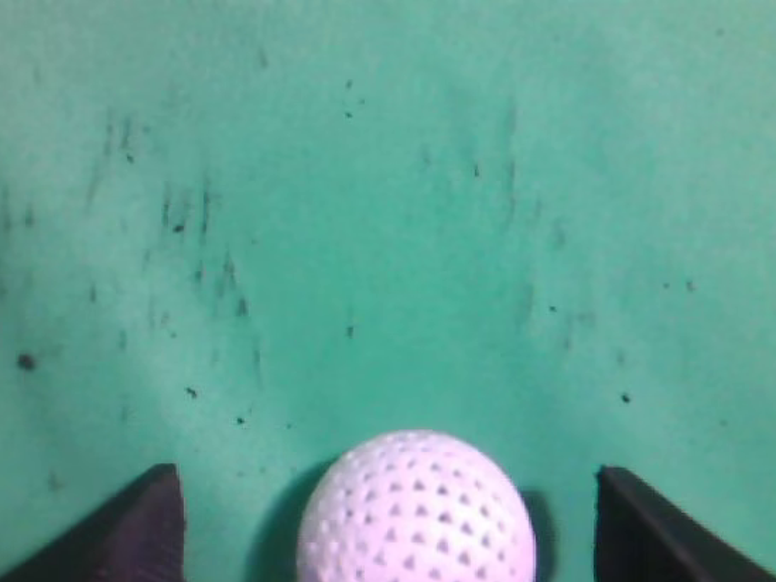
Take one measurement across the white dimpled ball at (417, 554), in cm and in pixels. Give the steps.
True span ~ 3.8 cm
Edge pixels: (298, 554), (536, 554)
Apparent span = 536 - 298 = 238 px
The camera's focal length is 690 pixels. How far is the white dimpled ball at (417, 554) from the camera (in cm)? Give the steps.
Distance = focal length * true span / apparent span = 690 * 3.8 / 238 = 11.0 cm
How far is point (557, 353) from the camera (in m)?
0.138
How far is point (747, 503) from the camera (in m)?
0.139
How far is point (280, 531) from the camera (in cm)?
13.5
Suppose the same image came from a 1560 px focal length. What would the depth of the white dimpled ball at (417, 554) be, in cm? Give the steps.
Distance = focal length * true span / apparent span = 1560 * 3.8 / 238 = 24.9 cm
